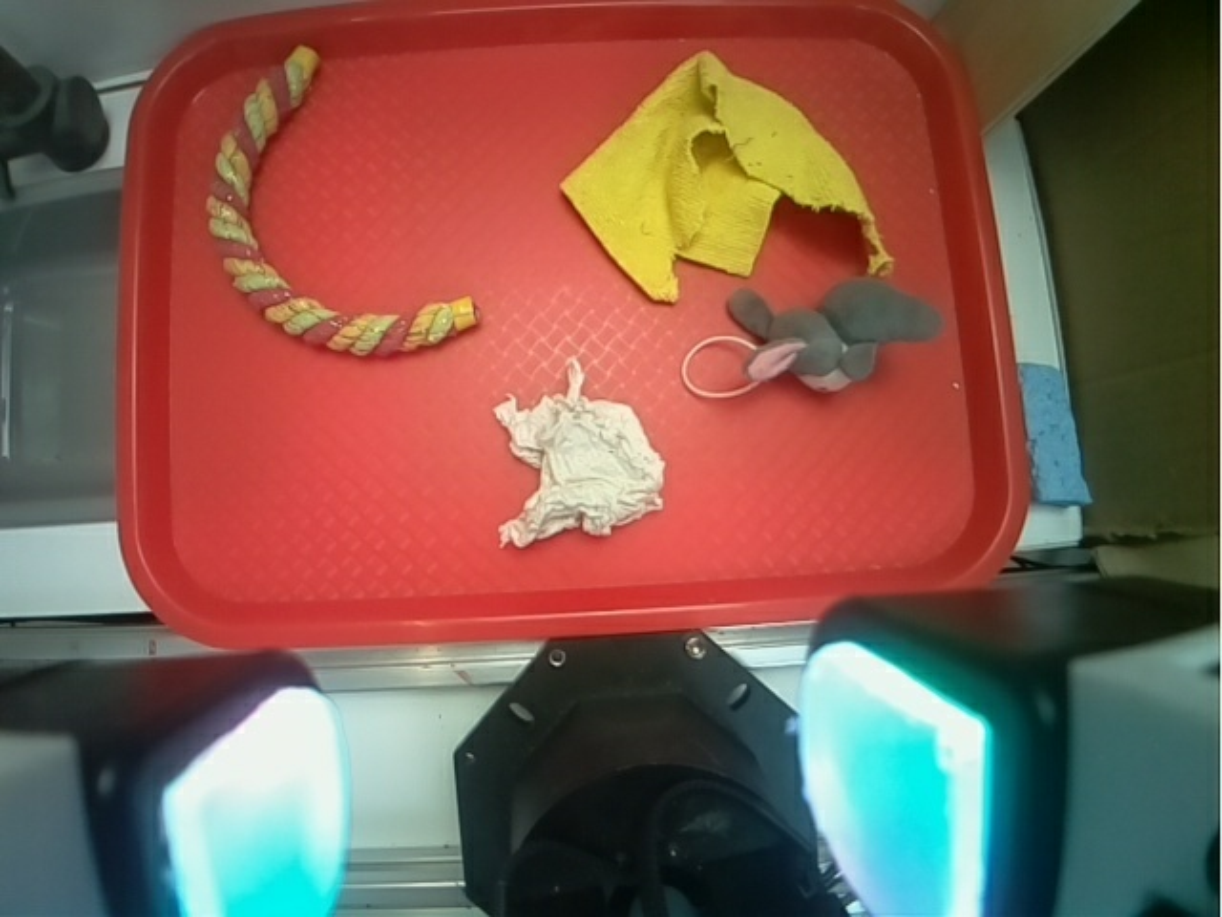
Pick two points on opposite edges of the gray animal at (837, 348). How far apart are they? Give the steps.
Physical size: about 4.3 cm
Opposite edges: (833, 289), (841, 388)
Size in the image = sqrt((841 - 833)^2 + (388 - 289)^2) = 99 px
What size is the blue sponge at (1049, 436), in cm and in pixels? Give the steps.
Physical size: about 6.6 cm
Opposite edges: (1036, 366), (1063, 505)
Size in the image = sqrt((1063 - 1036)^2 + (505 - 366)^2) = 142 px
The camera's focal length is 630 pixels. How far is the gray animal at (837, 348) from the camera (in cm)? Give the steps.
Depth = focal length * physical size / size in the image = 630 * 4.3 / 99 = 27.4 cm
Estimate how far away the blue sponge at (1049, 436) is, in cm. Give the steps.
Depth = focal length * physical size / size in the image = 630 * 6.6 / 142 = 29.3 cm
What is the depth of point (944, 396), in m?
0.30
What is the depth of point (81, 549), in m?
0.29
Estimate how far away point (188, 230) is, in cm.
29.6
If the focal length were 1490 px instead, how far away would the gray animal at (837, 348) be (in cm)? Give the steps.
Depth = focal length * physical size / size in the image = 1490 * 4.3 / 99 = 64.7 cm
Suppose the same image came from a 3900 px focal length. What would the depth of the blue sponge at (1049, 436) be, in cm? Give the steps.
Depth = focal length * physical size / size in the image = 3900 * 6.6 / 142 = 181.3 cm
